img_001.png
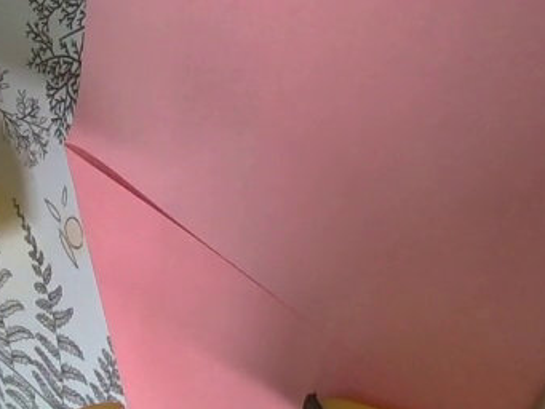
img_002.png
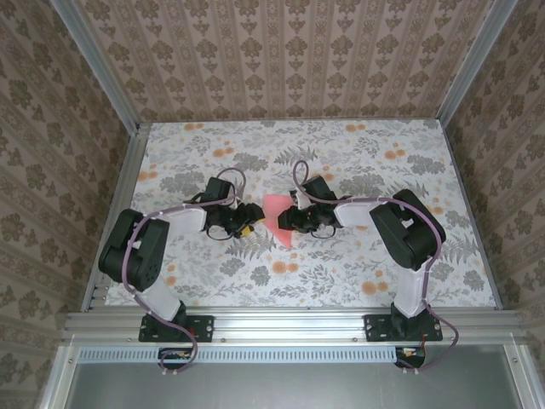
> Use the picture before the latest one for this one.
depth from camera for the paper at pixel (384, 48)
Estimated at 8.3 cm.
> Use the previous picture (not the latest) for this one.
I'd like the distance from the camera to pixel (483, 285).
Looks like 7.9 cm.
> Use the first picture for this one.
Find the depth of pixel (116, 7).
I'd estimate 11.7 cm.
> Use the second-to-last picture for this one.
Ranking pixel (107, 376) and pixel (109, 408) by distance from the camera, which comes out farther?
It would be pixel (107, 376).
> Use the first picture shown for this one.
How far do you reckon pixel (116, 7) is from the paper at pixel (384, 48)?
Best guess: 5.9 cm.
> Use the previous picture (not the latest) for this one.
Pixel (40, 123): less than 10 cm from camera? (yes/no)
no
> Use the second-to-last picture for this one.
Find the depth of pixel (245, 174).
I'd say 10.2 cm.
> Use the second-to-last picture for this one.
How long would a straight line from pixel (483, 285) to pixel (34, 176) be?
About 10.9 cm, straight-line.
